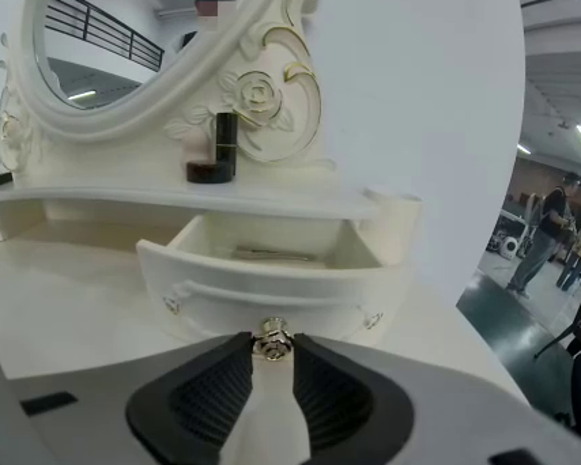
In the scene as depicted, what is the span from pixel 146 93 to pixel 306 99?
0.698ft

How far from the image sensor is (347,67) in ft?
0.77

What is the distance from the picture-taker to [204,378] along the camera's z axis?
62 millimetres

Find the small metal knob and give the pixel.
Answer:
(272, 339)

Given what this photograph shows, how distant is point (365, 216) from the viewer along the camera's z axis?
0.586ft

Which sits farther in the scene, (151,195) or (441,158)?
(441,158)

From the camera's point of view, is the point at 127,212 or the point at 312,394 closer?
the point at 312,394

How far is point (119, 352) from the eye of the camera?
11.0 centimetres

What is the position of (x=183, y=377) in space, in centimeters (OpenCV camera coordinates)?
(-3.7, 5.2, 5.8)

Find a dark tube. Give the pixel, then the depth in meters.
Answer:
[225, 138], 0.214 meters

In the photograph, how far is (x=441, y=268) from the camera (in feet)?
1.39

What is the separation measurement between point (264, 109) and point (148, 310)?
0.824ft

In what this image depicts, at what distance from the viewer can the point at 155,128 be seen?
0.762ft

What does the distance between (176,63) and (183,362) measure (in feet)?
1.02

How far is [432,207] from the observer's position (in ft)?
1.17

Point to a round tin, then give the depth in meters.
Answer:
(208, 173), 0.187 meters

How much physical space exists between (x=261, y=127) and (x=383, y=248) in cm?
21.9

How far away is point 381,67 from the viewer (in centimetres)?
24.2

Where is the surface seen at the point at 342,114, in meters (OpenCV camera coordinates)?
(0.074, -0.163, 0.261)

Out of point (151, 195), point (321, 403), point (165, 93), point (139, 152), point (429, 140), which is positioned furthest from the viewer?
point (429, 140)
